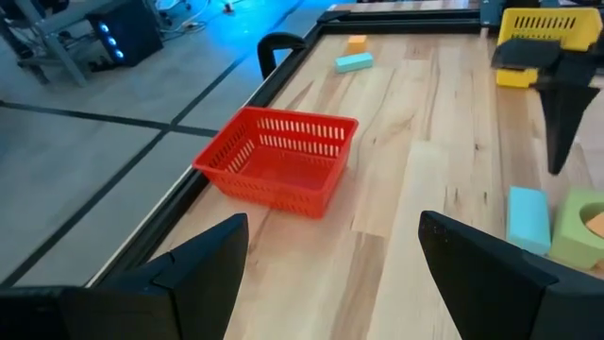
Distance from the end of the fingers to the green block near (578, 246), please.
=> Right now, the green block near (578, 246) is 23.8 centimeters from the gripper tips.
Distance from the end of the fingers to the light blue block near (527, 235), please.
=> Right now, the light blue block near (527, 235) is 22.9 centimeters from the gripper tips.
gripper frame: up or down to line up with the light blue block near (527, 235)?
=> In the gripper frame, pointing straight at the light blue block near (527, 235) requires the gripper to move down.
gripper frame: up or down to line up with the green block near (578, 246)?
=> In gripper coordinates, pointing straight at the green block near (578, 246) requires the gripper to move down.
